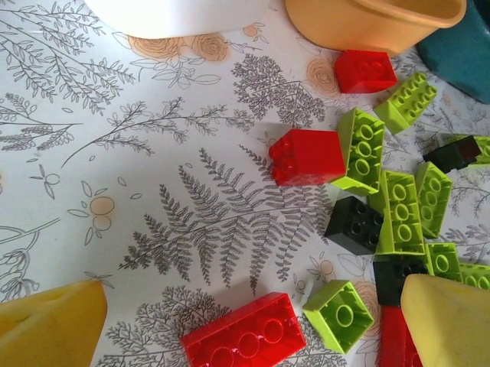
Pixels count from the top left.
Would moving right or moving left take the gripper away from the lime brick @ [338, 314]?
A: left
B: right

A

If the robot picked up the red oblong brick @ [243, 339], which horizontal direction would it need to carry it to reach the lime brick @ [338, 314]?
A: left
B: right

B

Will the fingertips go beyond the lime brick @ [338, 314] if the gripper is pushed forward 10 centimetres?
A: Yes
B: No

A

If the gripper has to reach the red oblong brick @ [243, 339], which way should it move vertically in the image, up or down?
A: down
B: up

A

